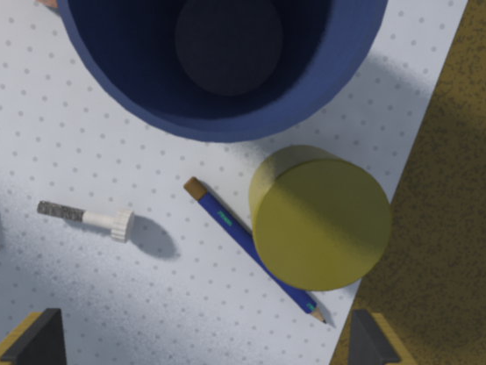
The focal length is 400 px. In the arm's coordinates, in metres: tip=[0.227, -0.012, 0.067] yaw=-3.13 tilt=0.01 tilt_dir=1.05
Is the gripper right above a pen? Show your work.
Pen: at (246, 242)
Going straight down, the gripper lands at: (217, 252)
Error right in the image ≈ 0.017 m
Error up in the image ≈ 0.010 m
Image right, in the arm's axes = (cos(yaw), sin(yaw)) = (cos(-3.13), sin(-3.13)) = (-1.000, -0.012)
Image up, in the arm's axes = (-sin(yaw), cos(yaw)) = (0.012, -1.000)
Move = error right × image right + error up × image up = 0.017 × (-1.000, -0.012) + 0.010 × (0.012, -1.000) = (-0.017, -0.010) m
Goal = tip + move = (0.227, -0.012) + (-0.017, -0.010) = (0.210, -0.022) m
Distance to move = √((-0.017)² + (-0.010)²) = 0.01972 m
Lined up (within 0.02 m)? 0.01972 < 0.02, so yes
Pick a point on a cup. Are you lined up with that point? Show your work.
Cup: at (222, 59)
Going straight down, the gripper lands at: (217, 252)
Error right in the image ≈ 0.002 m
Error up in the image ≈ 0.110 m
Image right, in the arm's axes = (cos(yaw), sin(yaw)) = (cos(-3.13), sin(-3.13)) = (-1.000, -0.012)
Image up, in the arm's axes = (-sin(yaw), cos(yaw)) = (0.012, -1.000)
Move = error right × image right + error up × image up = 0.002 × (-1.000, -0.012) + 0.110 × (0.012, -1.000) = (-0.001, -0.110) m
Goal = tip + move = (0.227, -0.012) + (-0.001, -0.110) = (0.226, -0.122) m
Distance to move = √((-0.001)² + (-0.110)²) = 0.110 m
Lined up (within 0.02 m)? 0.110 ≥ 0.02, so no
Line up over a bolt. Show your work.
Bolt: at (92, 218)
Going straight down, the gripper lands at: (217, 252)
Error right in the image ≈ -0.070 m
Error up in the image ≈ 0.025 m
Image right, in the arm's axes = (cos(yaw), sin(yaw)) = (cos(-3.13), sin(-3.13)) = (-1.000, -0.012)
Image up, in the arm's axes = (-sin(yaw), cos(yaw)) = (0.012, -1.000)
Move = error right × image right + error up × image up = -0.070 × (-1.000, -0.012) + 0.025 × (0.012, -1.000) = (0.070, -0.024) m
Goal = tip + move = (0.227, -0.012) + (0.070, -0.024) = (0.297, -0.036) m
Distance to move = √(0.070² + (-0.024)²) = 0.074 m
Already lined up (within 0.02 m)? 0.074 ≥ 0.02, so no
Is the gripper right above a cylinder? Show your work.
Cylinder: at (318, 218)
Going straight down, the gripper lands at: (217, 252)
Error right in the image ≈ 0.045 m
Error up in the image ≈ 0.039 m
Image right, in the arm's axes = (cos(yaw), sin(yaw)) = (cos(-3.13), sin(-3.13)) = (-1.000, -0.012)
Image up, in the arm's axes = (-sin(yaw), cos(yaw)) = (0.012, -1.000)
Move = error right × image right + error up × image up = 0.045 × (-1.000, -0.012) + 0.039 × (0.012, -1.000) = (-0.045, -0.040) m
Goal = tip + move = (0.227, -0.012) + (-0.045, -0.040) = (0.182, -0.052) m
Distance to move = √((-0.045)² + (-0.040)²) = 0.060 m
Lined up (within 0.02 m)? 0.060 ≥ 0.02, so no
